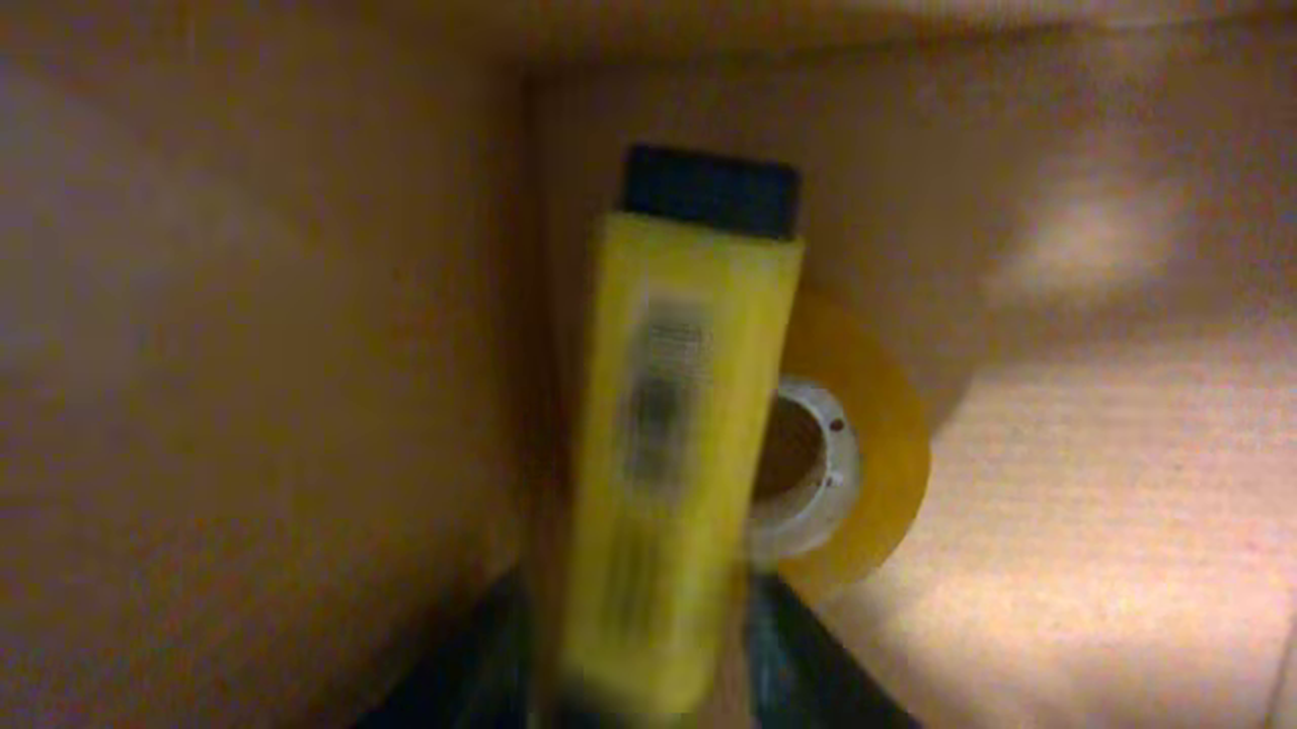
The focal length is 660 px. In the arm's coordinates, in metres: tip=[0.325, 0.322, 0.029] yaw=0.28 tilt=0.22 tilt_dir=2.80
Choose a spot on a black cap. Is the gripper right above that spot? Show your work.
Black cap: pixel (722, 193)
Going straight down, the gripper lands at: (641, 603)
Error right in the picture ≈ 0.009 m
Error up in the picture ≈ 0.058 m
Picture right, in the arm's axes = (cos(yaw), sin(yaw)) = (cos(0.28), sin(0.28)) = (0.961, 0.276)
Picture up, in the arm's axes = (-sin(yaw), cos(yaw)) = (-0.276, 0.961)
Move = error right × picture right + error up × picture up = 0.009 × (0.961, 0.276) + 0.058 × (-0.276, 0.961) = (-0.007, 0.058) m
New position = tip + move = (0.325, 0.322) + (-0.007, 0.058) = (0.318, 0.380) m
Length of the move = √((-0.007)² + 0.058²) = 0.058 m
Lined up (within 0.02 m)? 0.058 ≥ 0.02, so no
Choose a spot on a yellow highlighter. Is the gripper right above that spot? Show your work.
Yellow highlighter: pixel (700, 246)
Going straight down, the gripper lands at: (641, 603)
Error right in the picture ≈ 0.008 m
Error up in the picture ≈ 0.052 m
Picture right, in the arm's axes = (cos(yaw), sin(yaw)) = (cos(0.28), sin(0.28)) = (0.961, 0.276)
Picture up, in the arm's axes = (-sin(yaw), cos(yaw)) = (-0.276, 0.961)
Move = error right × picture right + error up × picture up = 0.008 × (0.961, 0.276) + 0.052 × (-0.276, 0.961) = (-0.007, 0.052) m
New position = tip + move = (0.325, 0.322) + (-0.007, 0.052) = (0.318, 0.374) m
Length of the move = √((-0.007)² + 0.052²) = 0.052 m
Lined up (within 0.02 m)? 0.052 ≥ 0.02, so no
